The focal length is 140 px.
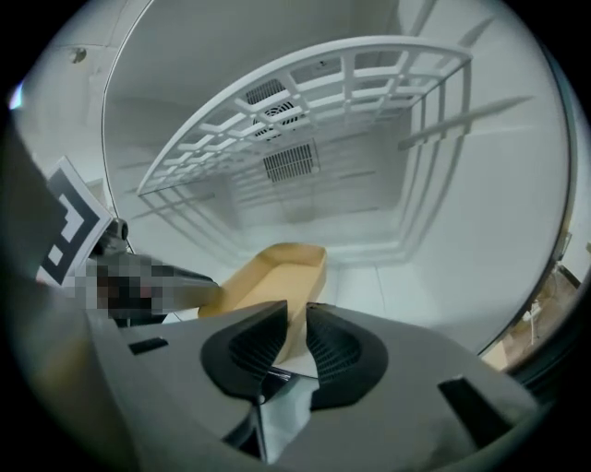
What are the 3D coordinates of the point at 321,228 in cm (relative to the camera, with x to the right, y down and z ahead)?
(4.9, -1.2, 25.8)

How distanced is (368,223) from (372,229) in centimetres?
1.2

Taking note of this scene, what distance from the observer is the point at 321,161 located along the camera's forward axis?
0.21 meters

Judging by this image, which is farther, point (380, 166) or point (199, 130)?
point (380, 166)

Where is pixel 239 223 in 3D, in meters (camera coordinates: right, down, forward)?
(-0.132, -0.026, 0.314)

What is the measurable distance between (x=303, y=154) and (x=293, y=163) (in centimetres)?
2.4

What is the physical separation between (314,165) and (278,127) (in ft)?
0.37

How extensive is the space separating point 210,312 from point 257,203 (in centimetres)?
21.3

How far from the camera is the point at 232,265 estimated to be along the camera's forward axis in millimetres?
303

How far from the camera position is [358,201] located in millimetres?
217

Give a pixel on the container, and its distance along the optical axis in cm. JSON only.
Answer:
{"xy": [269, 277], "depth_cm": 21.7}

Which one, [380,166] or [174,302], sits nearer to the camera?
[174,302]

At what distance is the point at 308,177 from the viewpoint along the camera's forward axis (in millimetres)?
228

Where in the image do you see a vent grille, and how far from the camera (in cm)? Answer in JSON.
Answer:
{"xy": [291, 161], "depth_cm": 22.4}

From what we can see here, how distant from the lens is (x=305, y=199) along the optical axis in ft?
0.81

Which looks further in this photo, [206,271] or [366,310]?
[206,271]

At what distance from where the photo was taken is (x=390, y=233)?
8.59 inches

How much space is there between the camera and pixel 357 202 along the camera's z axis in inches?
8.61

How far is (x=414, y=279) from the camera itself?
0.493 feet
